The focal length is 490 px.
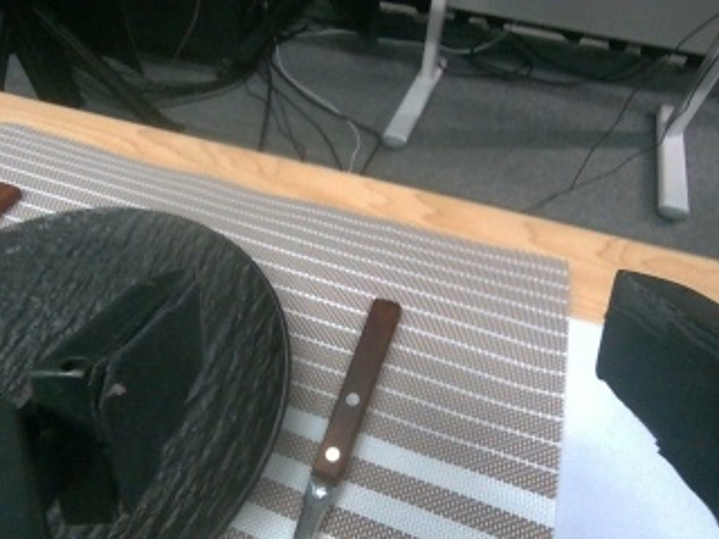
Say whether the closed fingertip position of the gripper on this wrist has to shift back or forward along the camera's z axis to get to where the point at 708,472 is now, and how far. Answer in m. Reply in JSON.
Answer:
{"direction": "back", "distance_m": 0.043}

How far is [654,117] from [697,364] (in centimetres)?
179.4

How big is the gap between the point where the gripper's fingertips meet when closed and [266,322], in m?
0.136

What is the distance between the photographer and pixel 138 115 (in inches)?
54.38

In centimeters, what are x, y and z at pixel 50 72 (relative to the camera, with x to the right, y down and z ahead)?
(-84.7, -53.9, 131.5)

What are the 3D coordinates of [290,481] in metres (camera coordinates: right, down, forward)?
(-0.030, 0.092, 0.211)

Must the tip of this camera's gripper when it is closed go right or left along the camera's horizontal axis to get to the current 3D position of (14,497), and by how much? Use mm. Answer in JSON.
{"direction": "left", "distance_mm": 41}

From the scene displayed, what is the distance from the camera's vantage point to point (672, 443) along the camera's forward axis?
7.6 cm

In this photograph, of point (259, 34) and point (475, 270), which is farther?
point (259, 34)

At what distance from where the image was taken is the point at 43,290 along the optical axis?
0.251 meters

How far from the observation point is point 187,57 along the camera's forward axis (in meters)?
1.441

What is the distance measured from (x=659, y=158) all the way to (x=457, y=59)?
2.421 ft

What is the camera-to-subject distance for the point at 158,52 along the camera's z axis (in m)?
1.395

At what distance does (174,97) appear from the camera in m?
1.486

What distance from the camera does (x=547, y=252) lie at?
0.329 metres

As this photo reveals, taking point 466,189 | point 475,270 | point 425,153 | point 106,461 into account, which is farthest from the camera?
point 425,153

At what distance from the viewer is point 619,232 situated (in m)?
1.229

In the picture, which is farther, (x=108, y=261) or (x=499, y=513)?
(x=108, y=261)

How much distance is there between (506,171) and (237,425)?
1273 millimetres

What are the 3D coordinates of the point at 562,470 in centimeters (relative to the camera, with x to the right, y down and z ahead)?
(9.1, 9.0, 22.0)

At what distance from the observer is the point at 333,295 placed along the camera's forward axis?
10.87 inches

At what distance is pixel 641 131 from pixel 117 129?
156.4 centimetres

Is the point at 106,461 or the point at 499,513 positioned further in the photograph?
the point at 499,513

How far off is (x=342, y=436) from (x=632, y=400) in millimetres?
152

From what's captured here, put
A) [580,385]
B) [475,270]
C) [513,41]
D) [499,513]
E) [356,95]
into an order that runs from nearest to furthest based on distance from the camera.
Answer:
[499,513] < [580,385] < [475,270] < [356,95] < [513,41]

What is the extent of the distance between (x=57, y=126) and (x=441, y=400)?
0.373 m

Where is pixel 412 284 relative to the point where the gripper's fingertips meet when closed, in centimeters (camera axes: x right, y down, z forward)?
(2.3, 0.2, 17.3)
